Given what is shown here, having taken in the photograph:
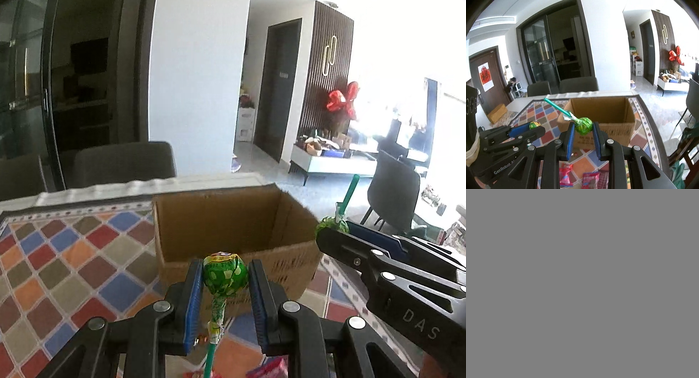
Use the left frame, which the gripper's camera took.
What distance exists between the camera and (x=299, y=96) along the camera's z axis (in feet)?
8.013

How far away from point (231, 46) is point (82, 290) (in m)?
1.464

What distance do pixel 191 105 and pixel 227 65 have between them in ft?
1.179

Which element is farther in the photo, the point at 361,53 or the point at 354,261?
the point at 361,53

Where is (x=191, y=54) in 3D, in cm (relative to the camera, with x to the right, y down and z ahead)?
(-24.4, -83.7, 116.5)

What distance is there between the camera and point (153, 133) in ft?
4.354

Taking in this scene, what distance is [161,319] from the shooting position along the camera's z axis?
0.215 ft

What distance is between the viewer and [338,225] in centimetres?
13.4

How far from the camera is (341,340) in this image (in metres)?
0.059

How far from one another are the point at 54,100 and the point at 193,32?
2823 millimetres

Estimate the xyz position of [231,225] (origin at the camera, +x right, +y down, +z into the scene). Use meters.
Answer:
(-0.003, 0.067, 0.392)

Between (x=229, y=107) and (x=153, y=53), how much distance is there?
0.627m

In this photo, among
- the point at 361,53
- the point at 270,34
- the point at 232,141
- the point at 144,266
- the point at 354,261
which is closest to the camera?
the point at 354,261

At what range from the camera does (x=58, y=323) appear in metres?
0.226

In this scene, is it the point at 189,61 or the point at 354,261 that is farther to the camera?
the point at 189,61

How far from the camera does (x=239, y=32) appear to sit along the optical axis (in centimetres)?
117.6

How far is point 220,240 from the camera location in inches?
15.78

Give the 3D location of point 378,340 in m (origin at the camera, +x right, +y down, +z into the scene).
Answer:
(0.052, 0.051, 0.050)

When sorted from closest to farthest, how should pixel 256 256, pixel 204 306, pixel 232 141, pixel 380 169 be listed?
pixel 256 256 → pixel 204 306 → pixel 380 169 → pixel 232 141

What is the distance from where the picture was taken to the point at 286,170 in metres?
2.832

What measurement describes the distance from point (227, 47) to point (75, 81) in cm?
273.3

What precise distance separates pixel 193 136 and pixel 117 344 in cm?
146.0

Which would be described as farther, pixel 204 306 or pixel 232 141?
pixel 232 141
